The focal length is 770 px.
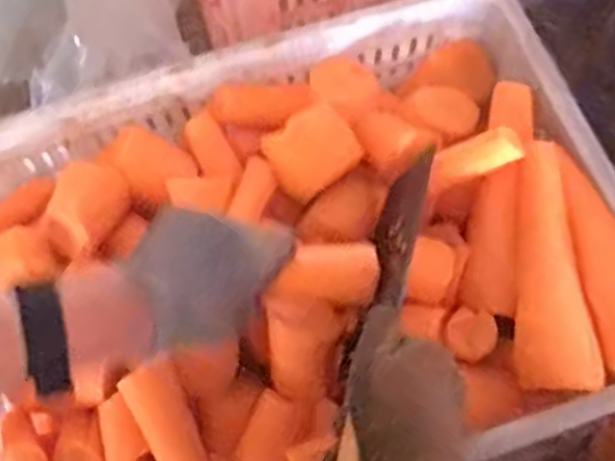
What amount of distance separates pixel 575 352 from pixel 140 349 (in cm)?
28.5

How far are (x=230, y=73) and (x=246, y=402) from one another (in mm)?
277

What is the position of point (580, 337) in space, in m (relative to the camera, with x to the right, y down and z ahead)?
(0.181, 0.072, 0.524)

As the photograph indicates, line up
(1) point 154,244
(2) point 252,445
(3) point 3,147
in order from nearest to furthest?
(1) point 154,244 → (2) point 252,445 → (3) point 3,147

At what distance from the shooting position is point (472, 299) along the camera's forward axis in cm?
58.0

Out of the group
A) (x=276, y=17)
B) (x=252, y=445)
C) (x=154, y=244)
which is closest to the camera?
(x=154, y=244)

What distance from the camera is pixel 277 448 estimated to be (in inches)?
20.48

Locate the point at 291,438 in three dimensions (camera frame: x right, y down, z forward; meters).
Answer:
(-0.011, 0.142, 0.526)

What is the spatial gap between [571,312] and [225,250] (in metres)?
0.239

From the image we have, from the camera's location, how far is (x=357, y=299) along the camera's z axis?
21.50 inches

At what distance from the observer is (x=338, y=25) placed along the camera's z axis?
0.646m

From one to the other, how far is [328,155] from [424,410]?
0.794 ft

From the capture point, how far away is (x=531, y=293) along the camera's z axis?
54.2cm

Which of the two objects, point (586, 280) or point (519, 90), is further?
point (519, 90)

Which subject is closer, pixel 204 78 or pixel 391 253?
pixel 391 253

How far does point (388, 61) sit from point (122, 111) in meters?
0.241

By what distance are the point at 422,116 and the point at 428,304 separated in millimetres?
168

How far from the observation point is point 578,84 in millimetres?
948

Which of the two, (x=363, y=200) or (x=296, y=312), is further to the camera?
(x=363, y=200)

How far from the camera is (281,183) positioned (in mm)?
601

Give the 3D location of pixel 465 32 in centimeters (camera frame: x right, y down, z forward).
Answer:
(13.9, -17.4, 68.8)

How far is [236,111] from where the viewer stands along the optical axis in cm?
65.9

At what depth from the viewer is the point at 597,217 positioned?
1.779 feet
